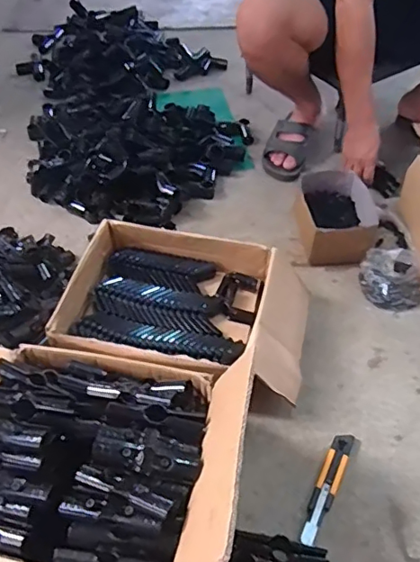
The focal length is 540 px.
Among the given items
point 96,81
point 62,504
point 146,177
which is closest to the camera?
point 62,504

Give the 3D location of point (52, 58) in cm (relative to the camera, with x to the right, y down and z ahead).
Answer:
(-47.2, -66.5, 162.2)

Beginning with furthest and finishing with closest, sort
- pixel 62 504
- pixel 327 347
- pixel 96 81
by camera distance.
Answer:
pixel 96 81, pixel 327 347, pixel 62 504

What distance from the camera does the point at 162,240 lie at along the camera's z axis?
1.018m

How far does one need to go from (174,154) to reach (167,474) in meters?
0.809

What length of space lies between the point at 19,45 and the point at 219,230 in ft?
3.107

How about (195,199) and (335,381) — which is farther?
(195,199)

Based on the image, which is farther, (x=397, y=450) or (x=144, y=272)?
(x=144, y=272)

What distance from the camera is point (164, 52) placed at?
5.301 ft

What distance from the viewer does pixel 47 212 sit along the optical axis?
1206 millimetres

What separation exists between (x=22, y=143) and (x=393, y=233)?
0.975 metres

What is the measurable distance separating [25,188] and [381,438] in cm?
95.5

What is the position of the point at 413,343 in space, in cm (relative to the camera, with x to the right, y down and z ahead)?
(37.1, 11.4, 98.2)

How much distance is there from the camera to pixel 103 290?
3.261 ft

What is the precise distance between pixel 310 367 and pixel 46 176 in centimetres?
75.5

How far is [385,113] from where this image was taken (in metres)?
1.446

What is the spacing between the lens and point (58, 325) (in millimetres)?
863

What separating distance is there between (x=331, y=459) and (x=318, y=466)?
22mm

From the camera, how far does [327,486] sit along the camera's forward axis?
809 millimetres

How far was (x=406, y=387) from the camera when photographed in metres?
0.933

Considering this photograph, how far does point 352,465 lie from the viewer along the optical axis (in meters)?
0.849

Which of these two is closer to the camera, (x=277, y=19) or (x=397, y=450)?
(x=397, y=450)

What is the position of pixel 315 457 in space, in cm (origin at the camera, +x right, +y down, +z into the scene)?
(16.5, 27.6, 84.3)
